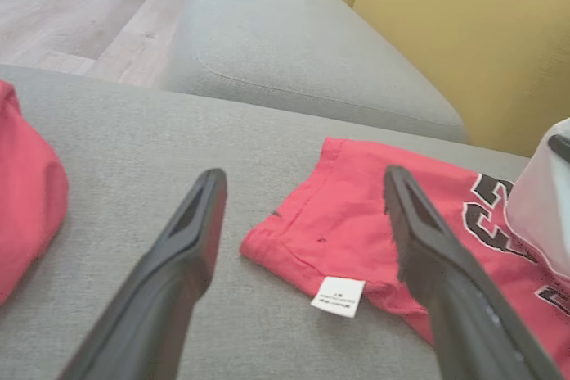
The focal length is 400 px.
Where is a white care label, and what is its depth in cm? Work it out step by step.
Position in the image: (336, 300)
Edges: (319, 288), (359, 300)
Size in the image = √((359 - 319)² + (300 - 288)²) = 42 px
Real size ≈ 2.5 cm
Distance from the camera = focal length · real size / size in the image = 400 · 2.5 / 42 = 23.8 cm
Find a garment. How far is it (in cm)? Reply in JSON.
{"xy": [325, 235], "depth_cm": 29.3}
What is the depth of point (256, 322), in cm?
22.5
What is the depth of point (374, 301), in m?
0.25
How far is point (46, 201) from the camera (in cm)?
21.8
